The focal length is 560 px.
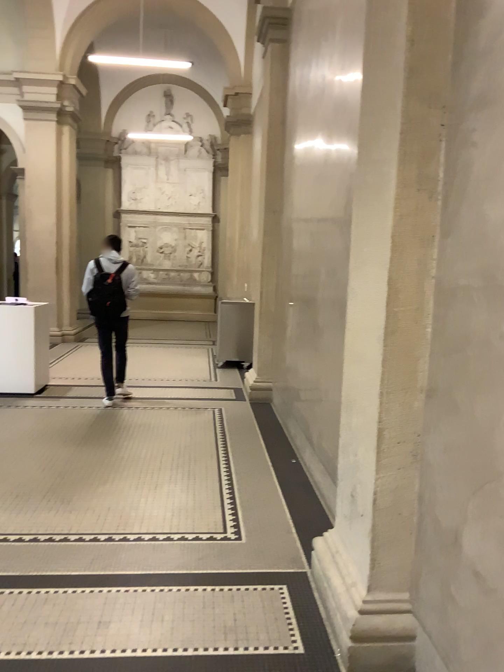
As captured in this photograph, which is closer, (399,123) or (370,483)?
(399,123)

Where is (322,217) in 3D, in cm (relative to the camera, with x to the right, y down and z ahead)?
(48, -80, 384)

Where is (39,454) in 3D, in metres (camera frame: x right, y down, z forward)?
(-1.64, 0.92, 4.30)

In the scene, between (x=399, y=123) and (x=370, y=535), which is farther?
(x=370, y=535)

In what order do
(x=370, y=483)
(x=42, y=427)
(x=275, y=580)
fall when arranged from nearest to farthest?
(x=370, y=483), (x=275, y=580), (x=42, y=427)

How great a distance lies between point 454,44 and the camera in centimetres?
193

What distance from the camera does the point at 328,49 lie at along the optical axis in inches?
146

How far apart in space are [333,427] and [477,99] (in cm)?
215

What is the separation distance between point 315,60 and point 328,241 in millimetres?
1404

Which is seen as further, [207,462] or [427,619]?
[207,462]

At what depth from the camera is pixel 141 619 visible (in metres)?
2.39

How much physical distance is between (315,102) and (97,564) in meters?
3.30

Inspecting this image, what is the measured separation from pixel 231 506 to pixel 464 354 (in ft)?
7.24

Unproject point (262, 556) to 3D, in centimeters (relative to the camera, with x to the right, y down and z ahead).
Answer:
(5, 117, 295)

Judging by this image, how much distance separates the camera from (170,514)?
11.2 feet

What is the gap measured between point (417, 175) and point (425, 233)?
8.2 inches

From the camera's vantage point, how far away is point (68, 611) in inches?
95.4

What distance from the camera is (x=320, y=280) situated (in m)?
3.91

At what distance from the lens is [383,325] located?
2.09 meters

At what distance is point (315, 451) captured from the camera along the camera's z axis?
161 inches

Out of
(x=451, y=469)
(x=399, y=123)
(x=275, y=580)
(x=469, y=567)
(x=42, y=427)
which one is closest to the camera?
(x=469, y=567)

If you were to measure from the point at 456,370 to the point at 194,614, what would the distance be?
156cm

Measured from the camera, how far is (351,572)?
2.32 meters
